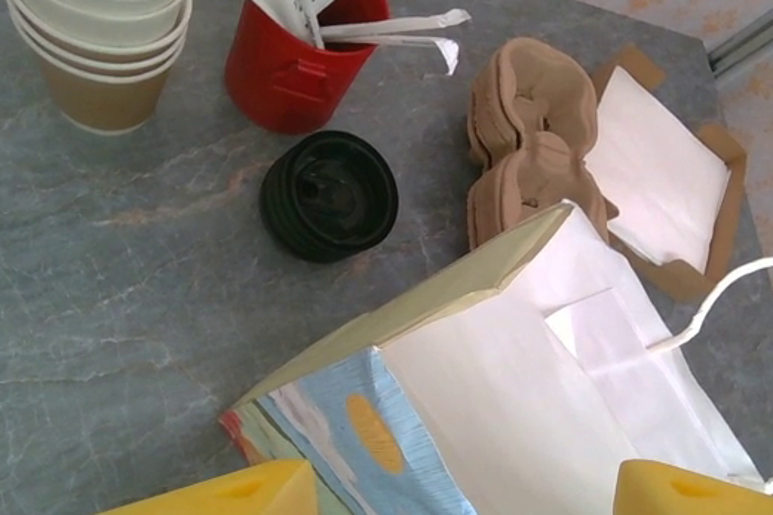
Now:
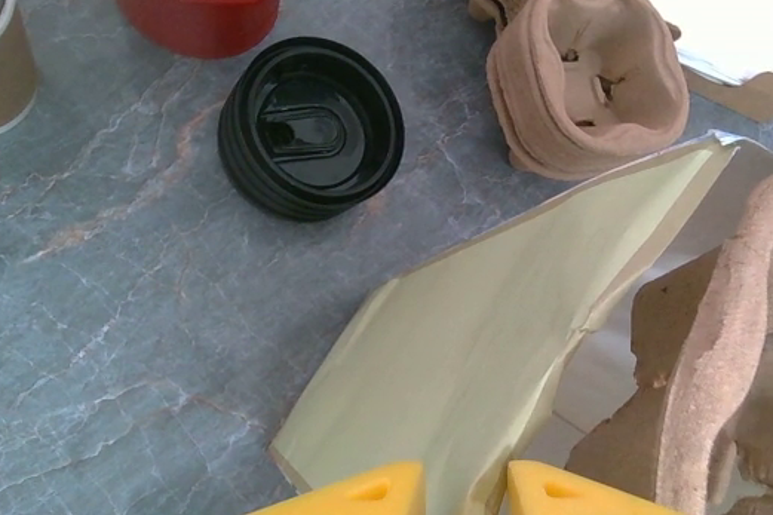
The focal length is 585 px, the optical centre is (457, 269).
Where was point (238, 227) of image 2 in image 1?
[252, 250]
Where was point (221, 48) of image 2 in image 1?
[285, 126]
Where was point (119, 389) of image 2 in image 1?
[122, 337]
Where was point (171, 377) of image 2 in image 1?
[164, 341]
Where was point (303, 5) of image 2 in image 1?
[351, 117]
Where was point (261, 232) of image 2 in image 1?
[269, 259]
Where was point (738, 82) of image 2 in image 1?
[659, 263]
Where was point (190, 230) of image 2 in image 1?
[218, 241]
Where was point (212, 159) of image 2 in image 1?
[252, 197]
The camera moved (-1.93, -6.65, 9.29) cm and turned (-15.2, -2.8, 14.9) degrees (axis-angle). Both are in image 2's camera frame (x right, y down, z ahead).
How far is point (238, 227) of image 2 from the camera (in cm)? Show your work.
Same point in image 1: (252, 250)
Lens distortion: small
Without the rotation = (252, 250) rotated by (15.2, 2.8, -14.9) degrees = (259, 145)
Parallax in y = 145 - 227 = -82 px
Pixels from centre = 145 - 269 = -124 px
Depth = (focal length × move down - pixels from centre × move ahead) / parallax = (585 × (-6.65) - (-124) × 9.29) / (-82) = (-3890.25 - (-1151.96)) / (-82) = -2738.29 / (-82) = 33.4 cm
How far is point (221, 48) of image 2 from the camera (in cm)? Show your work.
Same point in image 1: (285, 126)
Lens distortion: small
Without the rotation = (285, 126) rotated by (15.2, 2.8, -14.9) degrees = (246, 4)
Parallax in y = 4 - 48 = -44 px
Pixels from centre = 4 - 269 = -265 px
Depth = (focal length × move down - pixels from centre × move ahead) / parallax = (585 × (-6.65) - (-265) × 9.29) / (-44) = (-3890.25 - (-2461.85)) / (-44) = -1428.4 / (-44) = 32.5 cm
